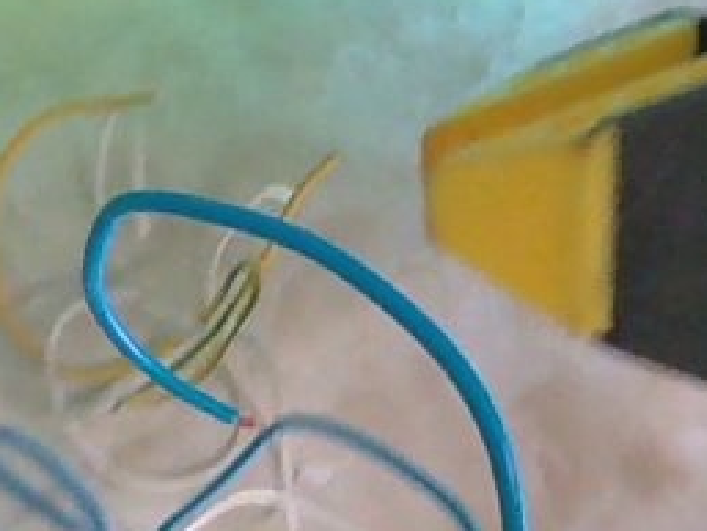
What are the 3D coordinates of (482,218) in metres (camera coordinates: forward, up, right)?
(0.175, 0.008, 0.021)

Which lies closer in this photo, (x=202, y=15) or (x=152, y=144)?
(x=152, y=144)

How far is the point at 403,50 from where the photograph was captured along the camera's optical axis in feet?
1.123

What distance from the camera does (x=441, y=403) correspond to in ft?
0.939

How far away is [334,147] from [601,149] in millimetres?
155

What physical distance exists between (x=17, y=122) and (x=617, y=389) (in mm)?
188

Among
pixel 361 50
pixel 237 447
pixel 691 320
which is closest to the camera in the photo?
pixel 691 320

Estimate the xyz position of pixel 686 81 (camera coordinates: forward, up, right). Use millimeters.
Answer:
(165, 29, 53)

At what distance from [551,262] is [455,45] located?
0.209 metres

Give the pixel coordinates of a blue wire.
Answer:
(510,491)

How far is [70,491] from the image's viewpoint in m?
0.221

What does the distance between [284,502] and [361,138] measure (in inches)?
4.44

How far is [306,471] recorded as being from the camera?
0.254 metres

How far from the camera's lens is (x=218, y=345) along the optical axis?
256 millimetres

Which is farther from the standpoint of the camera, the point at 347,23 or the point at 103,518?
the point at 347,23

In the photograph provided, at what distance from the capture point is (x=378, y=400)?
275 mm

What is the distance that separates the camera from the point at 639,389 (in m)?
0.337

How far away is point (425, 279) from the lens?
0.995ft
